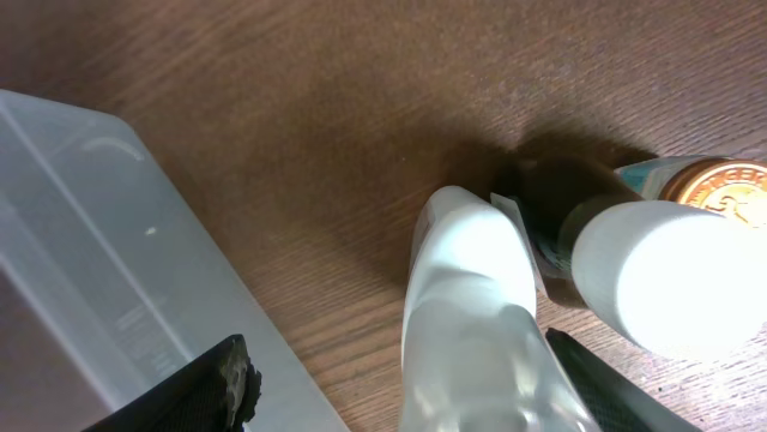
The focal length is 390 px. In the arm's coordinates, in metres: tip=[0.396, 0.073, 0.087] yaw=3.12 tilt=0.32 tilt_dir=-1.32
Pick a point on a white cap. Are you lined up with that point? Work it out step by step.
White cap: at (669, 274)
Spot straight below the gripper: (399, 262)
Gap right in the image: about 0.055 m
Gap up in the image: about 0.026 m (measured in the arm's xy plane; from this camera angle, the point appears below the landing spot)
Image right, in the arm's axes = (cos(yaw), sin(yaw)) = (cos(3.12), sin(3.12)) = (-1.000, 0.022)
Image up, in the arm's axes = (-sin(yaw), cos(yaw)) = (-0.022, -1.000)
Move = gap right * image right + gap up * image up = 0.055 * (-1.000, 0.022) + 0.026 * (-0.022, -1.000) = (-0.056, -0.025) m
Target = tip + move = (0.396, 0.073) + (-0.056, -0.025) = (0.340, 0.048) m
Length of the move = sqrt((-0.056)^2 + (-0.025)^2) = 0.061 m
Lined up (within 0.02 m)? 0.061 >= 0.02, so no
